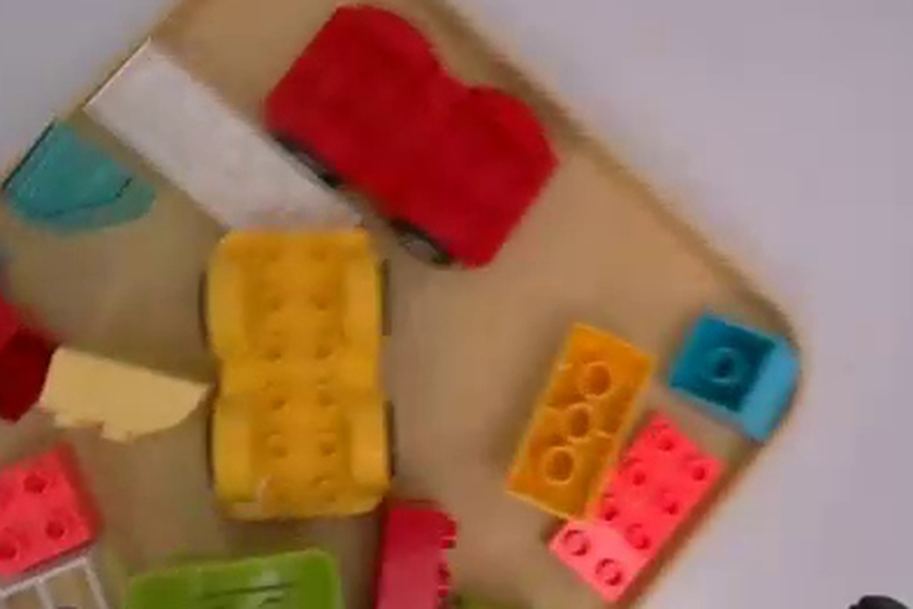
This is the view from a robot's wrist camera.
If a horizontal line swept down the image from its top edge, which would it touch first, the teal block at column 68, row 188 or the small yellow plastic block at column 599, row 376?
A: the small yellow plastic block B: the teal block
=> B
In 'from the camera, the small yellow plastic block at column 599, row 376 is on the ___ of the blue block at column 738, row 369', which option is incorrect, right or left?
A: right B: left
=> A
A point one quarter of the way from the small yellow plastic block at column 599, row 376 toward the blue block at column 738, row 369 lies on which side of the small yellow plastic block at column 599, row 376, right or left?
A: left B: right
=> B
